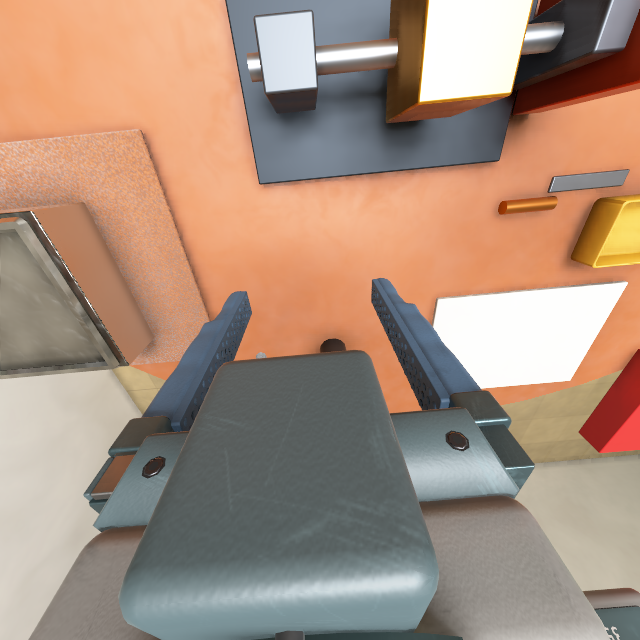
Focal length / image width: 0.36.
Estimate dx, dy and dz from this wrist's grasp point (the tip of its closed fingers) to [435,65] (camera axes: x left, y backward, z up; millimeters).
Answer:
(-75, 17, 136)

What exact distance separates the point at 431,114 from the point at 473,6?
64 millimetres

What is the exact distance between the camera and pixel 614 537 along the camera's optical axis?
1.645 metres

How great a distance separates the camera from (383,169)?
280 mm

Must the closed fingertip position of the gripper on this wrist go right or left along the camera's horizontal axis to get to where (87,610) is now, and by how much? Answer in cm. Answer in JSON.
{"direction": "left", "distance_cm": 2.8}

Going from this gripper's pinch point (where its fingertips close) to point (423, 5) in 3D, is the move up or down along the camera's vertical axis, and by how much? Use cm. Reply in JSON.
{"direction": "up", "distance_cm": 16.1}

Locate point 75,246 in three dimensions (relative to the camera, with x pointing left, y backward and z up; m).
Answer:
(0.263, -0.271, 0.079)

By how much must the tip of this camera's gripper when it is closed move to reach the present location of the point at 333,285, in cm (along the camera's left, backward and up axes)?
(-2.6, -19.5, 3.4)

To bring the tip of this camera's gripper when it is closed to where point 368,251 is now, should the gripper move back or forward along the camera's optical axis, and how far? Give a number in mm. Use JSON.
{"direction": "forward", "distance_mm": 171}

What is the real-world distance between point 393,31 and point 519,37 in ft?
0.298

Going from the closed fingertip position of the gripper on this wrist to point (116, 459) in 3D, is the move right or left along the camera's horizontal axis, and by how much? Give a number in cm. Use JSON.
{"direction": "left", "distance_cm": 4.8}

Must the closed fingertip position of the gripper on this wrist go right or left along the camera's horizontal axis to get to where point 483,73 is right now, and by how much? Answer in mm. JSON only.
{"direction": "right", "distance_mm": 106}

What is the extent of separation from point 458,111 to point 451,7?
0.239 ft

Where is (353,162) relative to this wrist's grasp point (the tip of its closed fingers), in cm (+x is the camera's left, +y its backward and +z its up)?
(-4.3, -10.7, 15.6)

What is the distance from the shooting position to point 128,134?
258 millimetres

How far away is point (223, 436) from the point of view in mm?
36

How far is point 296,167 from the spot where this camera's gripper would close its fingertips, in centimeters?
18.6

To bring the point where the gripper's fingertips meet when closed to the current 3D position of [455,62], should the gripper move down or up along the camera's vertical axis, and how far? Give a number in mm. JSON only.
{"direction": "up", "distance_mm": 138}

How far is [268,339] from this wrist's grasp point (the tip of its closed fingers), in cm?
25.6

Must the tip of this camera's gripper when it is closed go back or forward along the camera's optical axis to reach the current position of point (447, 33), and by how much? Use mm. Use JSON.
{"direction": "back", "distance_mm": 24}
